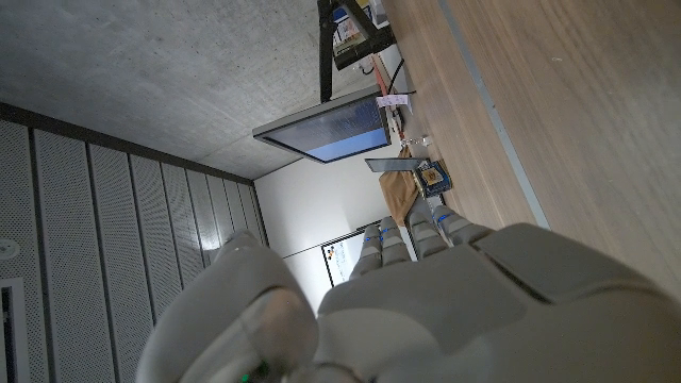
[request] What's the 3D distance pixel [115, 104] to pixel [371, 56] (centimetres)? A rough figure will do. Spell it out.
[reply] One hundred thirty-six centimetres.
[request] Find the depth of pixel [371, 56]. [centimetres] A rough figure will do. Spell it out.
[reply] One hundred twenty-eight centimetres.
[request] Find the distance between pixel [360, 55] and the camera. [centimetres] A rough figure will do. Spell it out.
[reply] Sixty-six centimetres.
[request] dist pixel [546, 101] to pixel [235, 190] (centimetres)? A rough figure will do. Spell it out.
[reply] Two hundred forty-three centimetres.
